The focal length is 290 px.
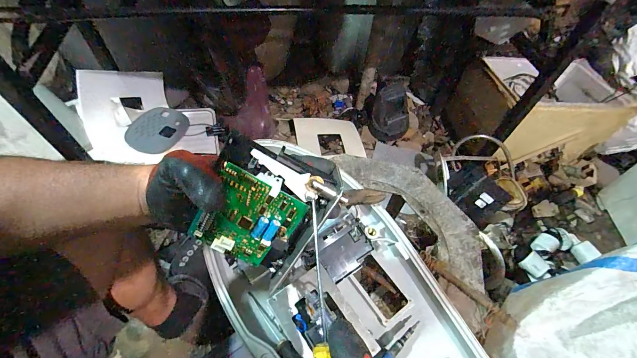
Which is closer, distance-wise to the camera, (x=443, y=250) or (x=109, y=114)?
(x=443, y=250)

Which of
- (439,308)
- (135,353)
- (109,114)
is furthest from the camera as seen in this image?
(109,114)

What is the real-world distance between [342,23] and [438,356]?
44.66 inches

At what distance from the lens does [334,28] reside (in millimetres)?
1157

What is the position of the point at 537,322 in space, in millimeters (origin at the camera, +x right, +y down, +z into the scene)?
(377, 246, 491)

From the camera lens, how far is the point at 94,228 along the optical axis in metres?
0.284

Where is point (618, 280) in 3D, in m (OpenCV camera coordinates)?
(0.478, 0.162, 0.456)

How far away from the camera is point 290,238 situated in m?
0.254

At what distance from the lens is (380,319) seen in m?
0.428

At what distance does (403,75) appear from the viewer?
127.0 cm

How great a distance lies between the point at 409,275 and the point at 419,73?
1.019 m

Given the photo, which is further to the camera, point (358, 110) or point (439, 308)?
point (358, 110)

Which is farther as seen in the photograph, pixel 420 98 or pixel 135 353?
pixel 420 98

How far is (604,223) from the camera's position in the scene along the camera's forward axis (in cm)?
94.2

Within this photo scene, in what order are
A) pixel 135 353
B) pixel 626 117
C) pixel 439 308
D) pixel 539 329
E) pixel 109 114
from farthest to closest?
pixel 626 117 > pixel 109 114 > pixel 135 353 > pixel 539 329 > pixel 439 308

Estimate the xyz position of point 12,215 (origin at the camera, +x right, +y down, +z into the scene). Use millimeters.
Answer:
(-270, 32, 252)

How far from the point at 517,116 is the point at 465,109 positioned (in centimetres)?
31.1

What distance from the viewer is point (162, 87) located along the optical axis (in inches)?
37.38

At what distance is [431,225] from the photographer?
0.540 m

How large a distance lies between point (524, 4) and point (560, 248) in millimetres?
704

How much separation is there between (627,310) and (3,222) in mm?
813

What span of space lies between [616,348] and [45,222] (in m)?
0.753

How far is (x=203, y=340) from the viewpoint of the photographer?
2.362 ft
